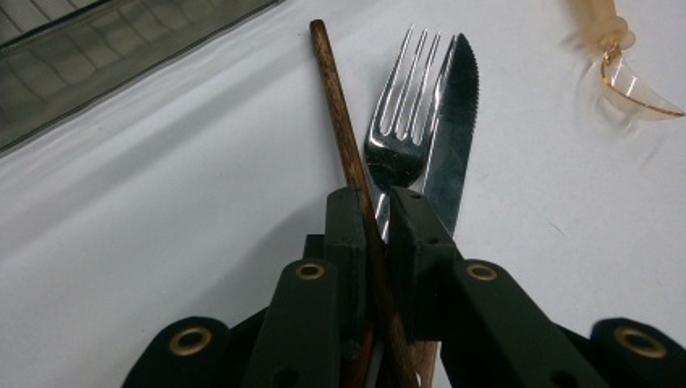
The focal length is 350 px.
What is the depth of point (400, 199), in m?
0.094
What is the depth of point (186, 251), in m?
0.110
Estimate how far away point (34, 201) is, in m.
0.110
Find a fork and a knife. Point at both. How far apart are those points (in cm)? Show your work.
Fork: at (397, 143), depth: about 13.1 cm
Knife: at (455, 120), depth: about 13.9 cm
Difference in the image plane: about 2.6 cm
Depth difference = 13.9 - 13.1 = 0.8 cm
Total distance = sqrt(difference in the image plane^2 + depth difference^2) = sqrt(2.6^2 + 0.8^2) = 2.7 cm
